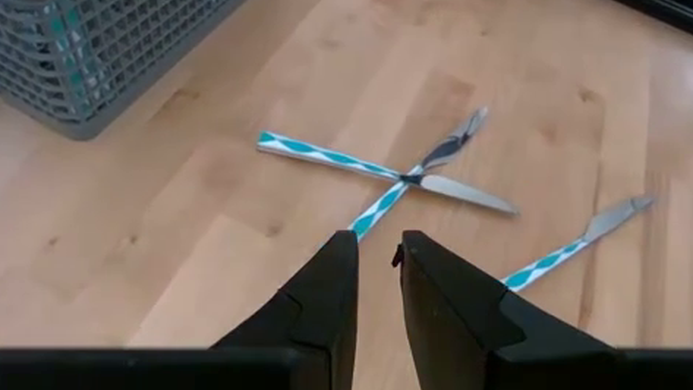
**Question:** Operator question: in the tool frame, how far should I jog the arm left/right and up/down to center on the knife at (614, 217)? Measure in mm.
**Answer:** Go 235 mm to the right and 126 mm down.

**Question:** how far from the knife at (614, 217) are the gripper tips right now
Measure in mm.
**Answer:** Looks like 393 mm.

